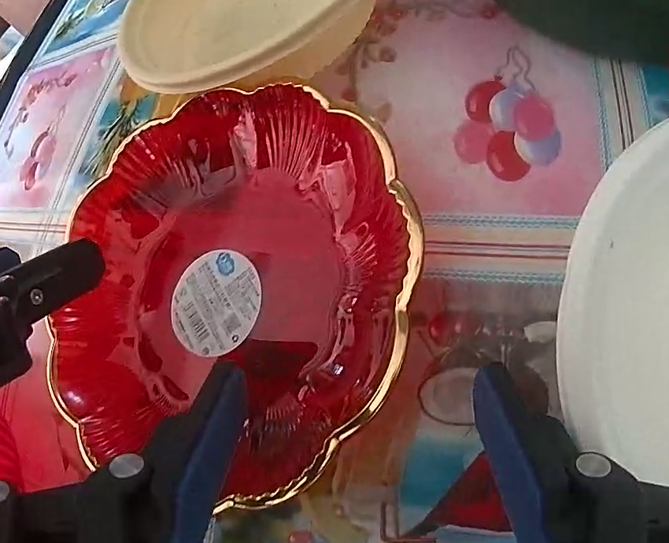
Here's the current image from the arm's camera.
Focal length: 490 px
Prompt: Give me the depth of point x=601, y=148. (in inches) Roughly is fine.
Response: 6

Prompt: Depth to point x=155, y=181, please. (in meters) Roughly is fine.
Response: 0.21

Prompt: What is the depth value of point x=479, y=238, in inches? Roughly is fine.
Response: 7

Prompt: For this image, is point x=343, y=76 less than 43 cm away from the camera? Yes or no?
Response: yes

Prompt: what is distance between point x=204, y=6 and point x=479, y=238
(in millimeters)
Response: 206

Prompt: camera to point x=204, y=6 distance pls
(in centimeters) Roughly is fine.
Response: 25

